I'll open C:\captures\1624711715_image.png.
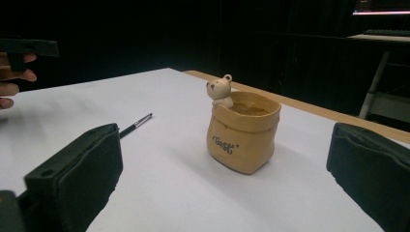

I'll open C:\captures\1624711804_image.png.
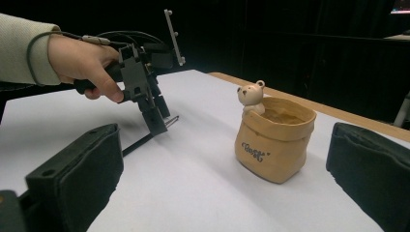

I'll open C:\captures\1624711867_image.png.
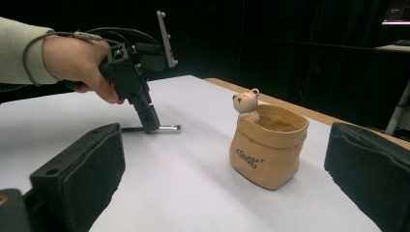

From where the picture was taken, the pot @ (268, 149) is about 22.2cm away.
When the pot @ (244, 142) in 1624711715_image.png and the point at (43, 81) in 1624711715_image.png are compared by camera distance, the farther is the point at (43, 81) in 1624711715_image.png.
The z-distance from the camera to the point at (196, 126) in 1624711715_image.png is 35.4cm.
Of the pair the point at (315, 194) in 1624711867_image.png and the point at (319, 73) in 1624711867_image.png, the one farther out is the point at (319, 73) in 1624711867_image.png.
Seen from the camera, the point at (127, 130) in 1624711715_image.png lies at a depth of 33.0cm.
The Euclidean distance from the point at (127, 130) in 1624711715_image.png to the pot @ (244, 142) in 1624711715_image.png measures 19.2cm.
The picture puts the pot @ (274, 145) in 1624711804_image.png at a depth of 21.9cm.
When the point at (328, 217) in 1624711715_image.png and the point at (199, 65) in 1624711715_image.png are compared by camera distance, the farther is the point at (199, 65) in 1624711715_image.png.
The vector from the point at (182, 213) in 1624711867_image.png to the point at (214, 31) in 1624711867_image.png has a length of 149.4cm.
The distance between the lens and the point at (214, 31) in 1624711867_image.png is 152.2cm.
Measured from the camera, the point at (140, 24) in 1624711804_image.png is 111.8cm away.
